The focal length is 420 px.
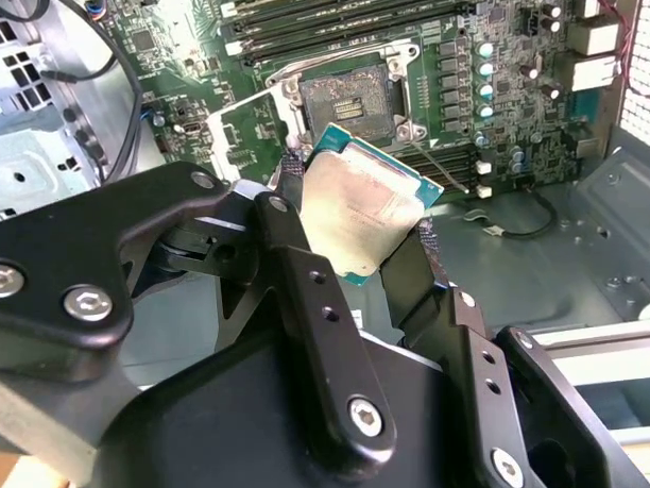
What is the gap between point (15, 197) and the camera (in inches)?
9.55

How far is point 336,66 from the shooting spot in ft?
0.899

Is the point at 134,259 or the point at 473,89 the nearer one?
the point at 134,259

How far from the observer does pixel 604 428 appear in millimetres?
90

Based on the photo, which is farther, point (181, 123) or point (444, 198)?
point (444, 198)

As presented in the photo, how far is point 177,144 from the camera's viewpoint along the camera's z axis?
0.310 meters

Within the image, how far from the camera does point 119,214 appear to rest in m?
0.079

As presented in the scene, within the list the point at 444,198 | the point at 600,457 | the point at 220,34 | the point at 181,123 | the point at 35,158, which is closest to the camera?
the point at 600,457

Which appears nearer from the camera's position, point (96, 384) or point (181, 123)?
point (96, 384)

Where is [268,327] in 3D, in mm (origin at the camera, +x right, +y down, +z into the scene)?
(-11, 16, 80)

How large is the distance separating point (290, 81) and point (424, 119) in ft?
0.317

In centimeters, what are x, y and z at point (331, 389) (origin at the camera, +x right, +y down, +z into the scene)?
(0.1, 2.2, 6.3)

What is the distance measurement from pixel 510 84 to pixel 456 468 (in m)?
0.275

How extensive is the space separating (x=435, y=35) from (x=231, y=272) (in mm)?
229

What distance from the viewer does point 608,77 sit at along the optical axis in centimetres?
24.9

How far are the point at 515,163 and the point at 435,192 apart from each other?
7.78 inches

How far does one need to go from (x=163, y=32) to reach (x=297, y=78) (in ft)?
0.297

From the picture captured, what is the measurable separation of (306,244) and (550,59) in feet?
0.844

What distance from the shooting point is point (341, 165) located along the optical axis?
13.4 cm

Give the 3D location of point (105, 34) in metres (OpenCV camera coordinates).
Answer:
(-0.137, -0.131, 0.258)

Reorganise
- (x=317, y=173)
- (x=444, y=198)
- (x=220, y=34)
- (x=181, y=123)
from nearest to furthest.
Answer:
(x=317, y=173), (x=220, y=34), (x=181, y=123), (x=444, y=198)

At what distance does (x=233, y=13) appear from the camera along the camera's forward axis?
242mm

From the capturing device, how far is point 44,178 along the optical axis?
23.5 centimetres
